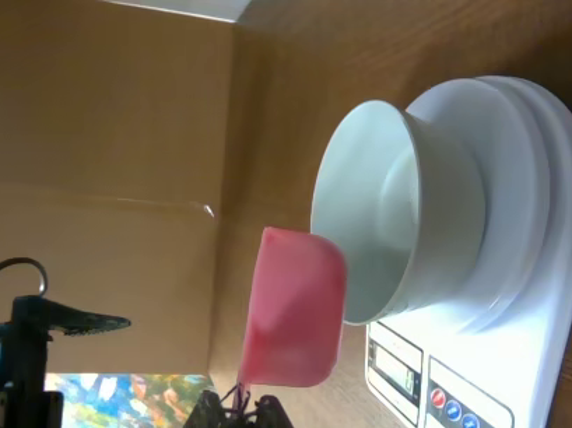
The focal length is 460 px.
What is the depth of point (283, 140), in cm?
64.6
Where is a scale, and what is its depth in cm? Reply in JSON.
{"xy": [465, 355], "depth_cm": 24.7}
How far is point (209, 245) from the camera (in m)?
1.06
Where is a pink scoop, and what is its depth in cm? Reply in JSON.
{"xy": [297, 302], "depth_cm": 10.4}
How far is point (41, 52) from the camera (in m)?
0.93
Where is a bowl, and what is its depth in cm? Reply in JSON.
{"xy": [399, 193], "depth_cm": 28.2}
